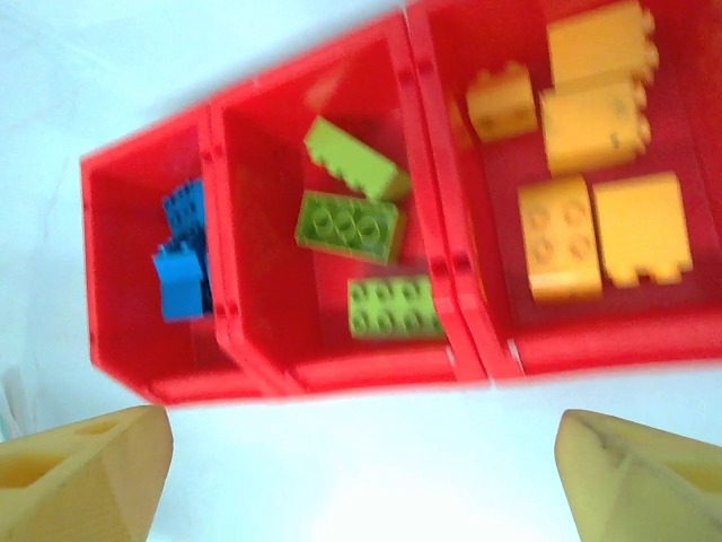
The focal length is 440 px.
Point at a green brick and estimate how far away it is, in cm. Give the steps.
Location: (369, 174)
Edges: (307, 134), (405, 196)
Apparent size = sqrt((405 - 307)^2 + (196 - 134)^2) = 116 px
Actual size ≈ 7.2 cm
Distance from the camera = focal length * actual size / apparent size = 440 * 7.2 / 116 = 27.3 cm
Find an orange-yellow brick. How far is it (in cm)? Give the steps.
Location: (557, 225)
Edges: (552, 182), (567, 297)
Apparent size = sqrt((567 - 552)^2 + (297 - 182)^2) = 116 px
Actual size ≈ 5.8 cm
Distance from the camera = focal length * actual size / apparent size = 440 * 5.8 / 116 = 22.0 cm
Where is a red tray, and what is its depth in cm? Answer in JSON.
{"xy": [650, 322], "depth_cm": 18.2}
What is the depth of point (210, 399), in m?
0.294
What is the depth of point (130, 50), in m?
0.415
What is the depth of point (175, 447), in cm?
35.4
